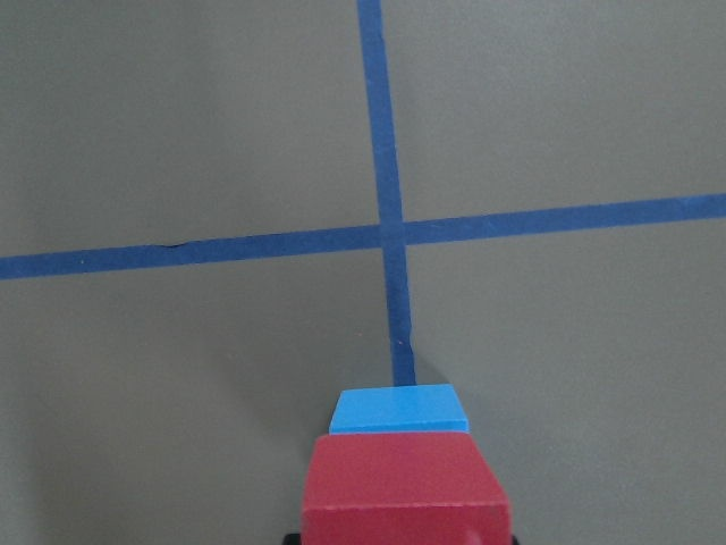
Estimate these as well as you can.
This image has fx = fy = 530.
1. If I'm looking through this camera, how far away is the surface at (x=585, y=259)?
9 inches
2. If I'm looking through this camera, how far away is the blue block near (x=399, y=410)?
8 inches
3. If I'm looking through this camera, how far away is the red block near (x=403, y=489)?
5 inches
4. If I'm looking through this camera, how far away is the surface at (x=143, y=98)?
9 inches
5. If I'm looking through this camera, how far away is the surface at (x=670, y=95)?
9 inches
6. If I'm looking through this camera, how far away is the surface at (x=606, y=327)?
9 inches
